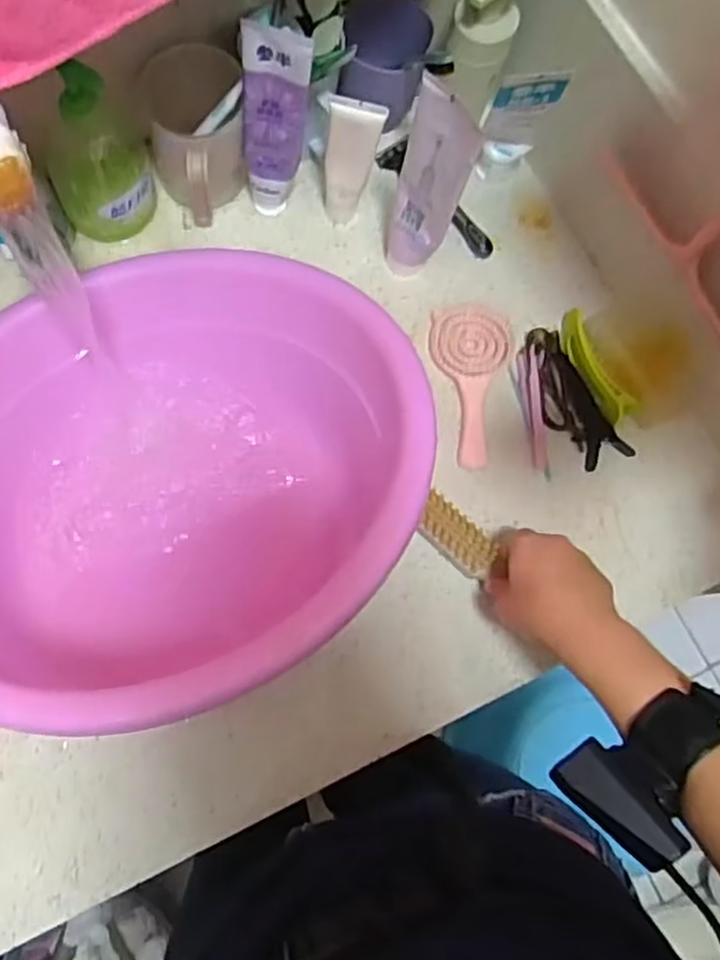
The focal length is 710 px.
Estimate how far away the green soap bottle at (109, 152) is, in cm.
58.7
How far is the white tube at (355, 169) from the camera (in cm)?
59.2
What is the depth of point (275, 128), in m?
0.558
